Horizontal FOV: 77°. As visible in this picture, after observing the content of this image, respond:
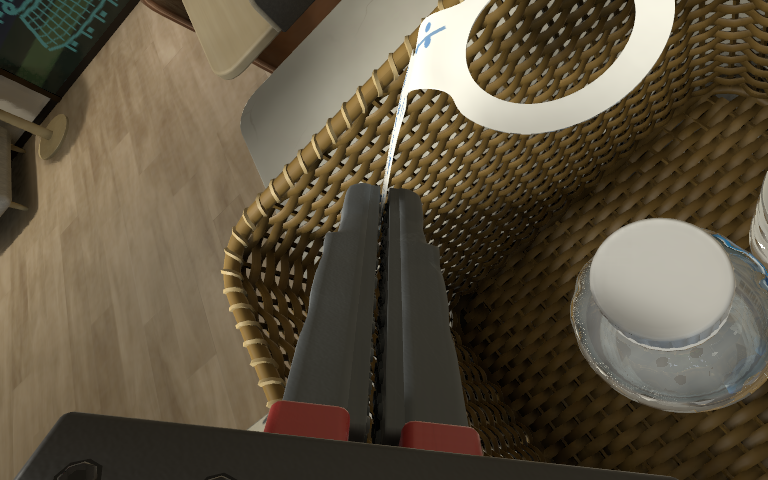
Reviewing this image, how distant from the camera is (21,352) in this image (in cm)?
267.9

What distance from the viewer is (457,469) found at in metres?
0.060

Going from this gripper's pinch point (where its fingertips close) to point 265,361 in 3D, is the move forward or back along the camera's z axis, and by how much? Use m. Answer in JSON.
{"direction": "forward", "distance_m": 0.060}

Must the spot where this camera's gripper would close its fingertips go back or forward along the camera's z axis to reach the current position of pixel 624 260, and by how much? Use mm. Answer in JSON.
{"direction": "back", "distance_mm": 45}

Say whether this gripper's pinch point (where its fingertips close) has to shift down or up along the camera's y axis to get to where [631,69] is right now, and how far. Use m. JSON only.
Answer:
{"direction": "up", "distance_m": 0.022}

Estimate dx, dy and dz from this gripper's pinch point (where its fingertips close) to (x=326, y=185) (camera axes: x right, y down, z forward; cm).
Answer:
(-3.2, -2.0, 10.8)

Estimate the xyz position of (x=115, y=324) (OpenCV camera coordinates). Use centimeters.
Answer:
(-126.9, 40.0, 226.8)

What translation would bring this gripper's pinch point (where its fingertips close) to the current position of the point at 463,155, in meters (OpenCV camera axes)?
(0.050, -0.042, 0.131)

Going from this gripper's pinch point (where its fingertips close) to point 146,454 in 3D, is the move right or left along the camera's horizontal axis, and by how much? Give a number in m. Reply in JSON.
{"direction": "left", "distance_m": 0.027}

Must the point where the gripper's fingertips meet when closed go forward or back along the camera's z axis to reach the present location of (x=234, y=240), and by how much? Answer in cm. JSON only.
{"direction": "forward", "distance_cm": 9.7}

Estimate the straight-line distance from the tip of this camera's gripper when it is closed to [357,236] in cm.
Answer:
4.1

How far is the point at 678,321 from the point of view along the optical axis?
0.113 metres

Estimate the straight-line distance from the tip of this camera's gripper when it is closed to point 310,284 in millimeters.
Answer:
141

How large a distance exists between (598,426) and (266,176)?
43.8cm

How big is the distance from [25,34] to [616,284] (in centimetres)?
398.2

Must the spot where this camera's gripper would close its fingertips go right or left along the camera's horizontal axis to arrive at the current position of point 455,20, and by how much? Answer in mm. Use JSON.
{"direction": "right", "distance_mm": 18}

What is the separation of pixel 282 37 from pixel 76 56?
2707 mm

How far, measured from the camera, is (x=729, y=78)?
329 mm

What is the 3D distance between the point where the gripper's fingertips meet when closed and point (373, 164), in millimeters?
113

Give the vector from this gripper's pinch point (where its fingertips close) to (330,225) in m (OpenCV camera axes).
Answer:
(-0.032, 0.002, 0.122)
